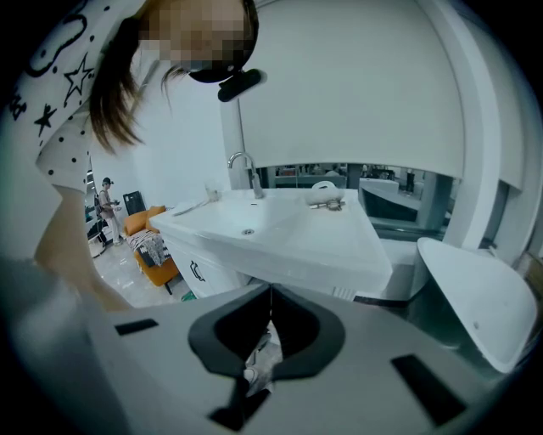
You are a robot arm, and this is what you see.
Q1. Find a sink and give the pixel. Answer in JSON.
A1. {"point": [254, 223]}

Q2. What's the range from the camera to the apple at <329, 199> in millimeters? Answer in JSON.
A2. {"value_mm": null}

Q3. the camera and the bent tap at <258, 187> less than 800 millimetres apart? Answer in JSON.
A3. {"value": true}

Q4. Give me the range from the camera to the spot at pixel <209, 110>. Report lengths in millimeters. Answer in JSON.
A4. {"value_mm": 682}

